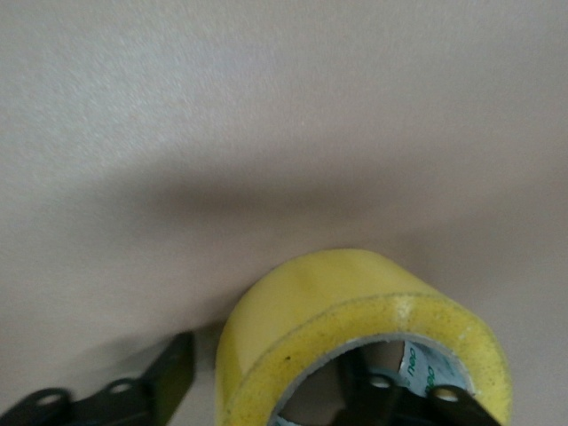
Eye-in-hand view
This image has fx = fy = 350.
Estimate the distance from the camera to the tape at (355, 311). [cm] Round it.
11 centimeters

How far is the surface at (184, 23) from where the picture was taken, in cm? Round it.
12 centimeters

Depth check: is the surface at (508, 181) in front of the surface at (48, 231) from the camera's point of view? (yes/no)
no

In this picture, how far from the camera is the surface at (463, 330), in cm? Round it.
12 centimeters

